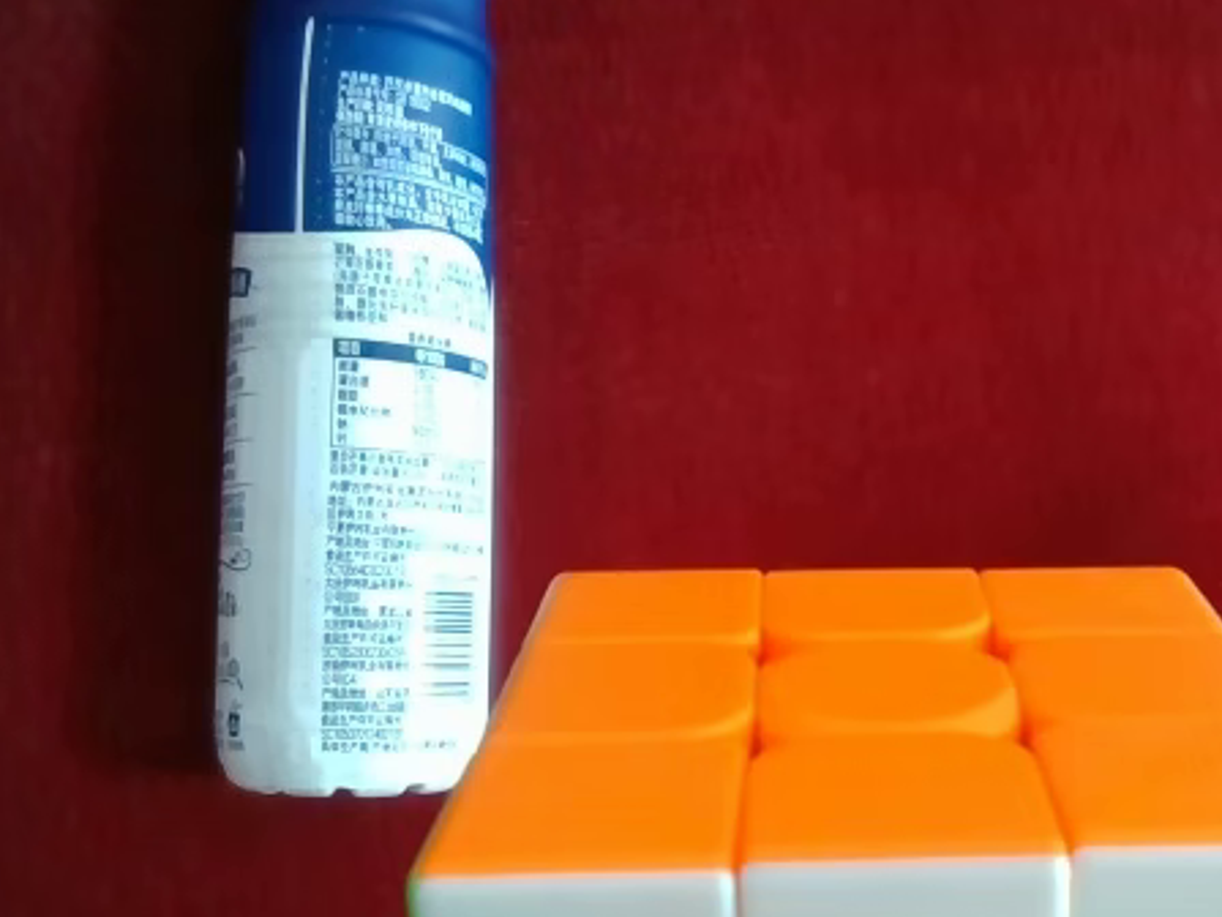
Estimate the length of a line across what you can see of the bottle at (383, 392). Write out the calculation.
Real span ≈ 4.8 cm
Opposite edges: (228, 391), (495, 394)
Span in pixels = sqrt((495 - 228)^2 + (394 - 391)^2) = 267 px
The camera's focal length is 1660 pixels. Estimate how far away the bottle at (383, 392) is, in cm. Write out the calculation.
Distance = focal length * real span / span in pixels = 1660 * 4.8 / 267 = 29.8 cm
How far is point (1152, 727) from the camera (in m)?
0.10
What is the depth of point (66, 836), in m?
0.32
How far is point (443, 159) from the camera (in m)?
0.31
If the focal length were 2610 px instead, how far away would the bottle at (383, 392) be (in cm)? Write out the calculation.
Distance = focal length * real span / span in pixels = 2610 * 4.8 / 267 = 46.9 cm
